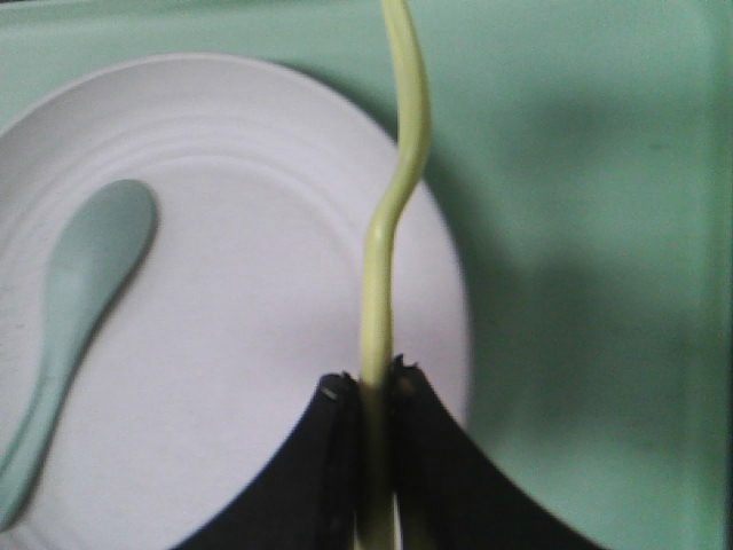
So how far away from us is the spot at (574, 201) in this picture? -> approx. 20.2 cm
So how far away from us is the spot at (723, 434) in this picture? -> approx. 18.7 cm
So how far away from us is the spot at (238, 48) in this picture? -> approx. 23.1 cm
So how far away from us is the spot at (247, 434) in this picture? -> approx. 21.5 cm
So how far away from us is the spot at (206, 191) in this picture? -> approx. 22.6 cm
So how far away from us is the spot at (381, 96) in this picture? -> approx. 21.7 cm
